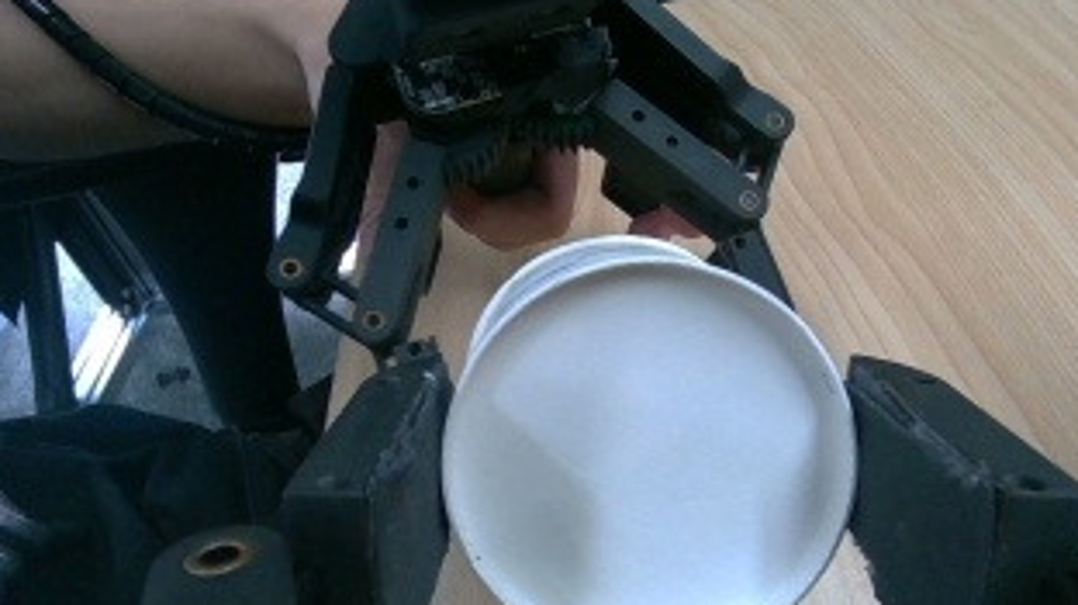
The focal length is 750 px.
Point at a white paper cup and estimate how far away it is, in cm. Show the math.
Location: (647, 440)
Endpoints: (468, 374), (834, 547)
Size in pixels = sqrt((834 - 468)^2 + (547 - 374)^2) = 405 px
Physical size ≈ 4.9 cm
Distance = focal length * physical size / size in pixels = 750 * 4.9 / 405 = 9.1 cm
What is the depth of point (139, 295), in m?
1.515
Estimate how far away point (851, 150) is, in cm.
35.0
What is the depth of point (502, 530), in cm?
9.1
